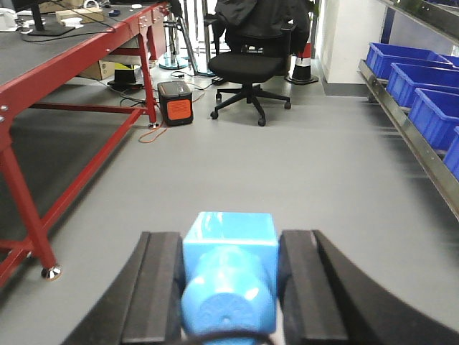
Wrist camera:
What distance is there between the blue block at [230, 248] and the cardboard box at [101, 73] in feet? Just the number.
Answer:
11.5
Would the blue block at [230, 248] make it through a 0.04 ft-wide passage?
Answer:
No.
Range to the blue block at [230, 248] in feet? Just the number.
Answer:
0.3
